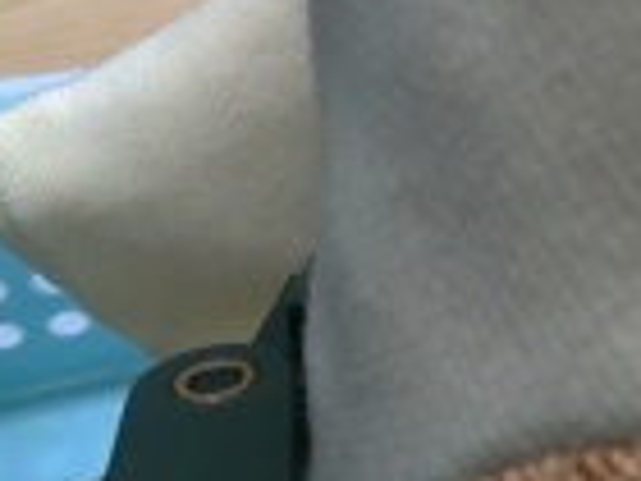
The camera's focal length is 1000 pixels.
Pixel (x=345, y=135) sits 75 mm from the camera.
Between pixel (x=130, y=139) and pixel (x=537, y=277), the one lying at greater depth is pixel (x=130, y=139).
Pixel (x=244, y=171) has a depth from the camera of 138 mm.
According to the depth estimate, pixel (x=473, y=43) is 62 mm from the camera.
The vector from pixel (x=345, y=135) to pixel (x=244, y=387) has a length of 27 mm.
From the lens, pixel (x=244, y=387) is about 91 mm away.
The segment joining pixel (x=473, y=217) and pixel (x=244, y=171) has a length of 77 mm.
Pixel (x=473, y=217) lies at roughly 64 mm from the camera.
